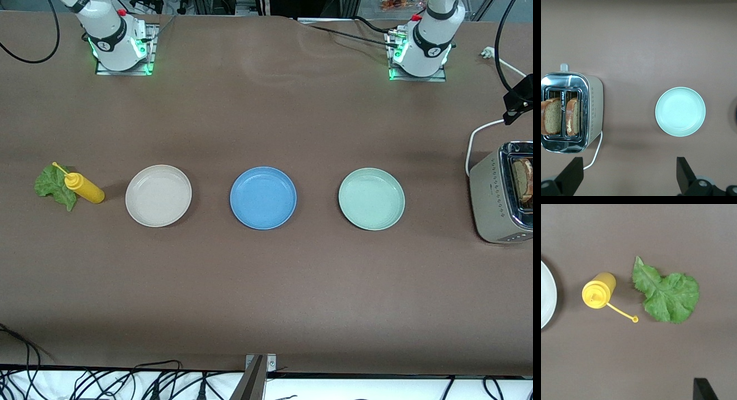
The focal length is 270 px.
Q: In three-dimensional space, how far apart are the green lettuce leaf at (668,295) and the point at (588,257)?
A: 7.4 inches
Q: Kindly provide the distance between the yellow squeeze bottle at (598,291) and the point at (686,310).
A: 9.0 inches
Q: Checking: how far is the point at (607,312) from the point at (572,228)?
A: 7.7 inches
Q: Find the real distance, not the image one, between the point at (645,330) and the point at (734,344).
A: 8.2 inches
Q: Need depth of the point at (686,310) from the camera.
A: 22.7 inches
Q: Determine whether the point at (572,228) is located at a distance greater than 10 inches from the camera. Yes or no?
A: Yes
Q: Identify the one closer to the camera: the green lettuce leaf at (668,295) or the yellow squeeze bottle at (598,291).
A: The yellow squeeze bottle
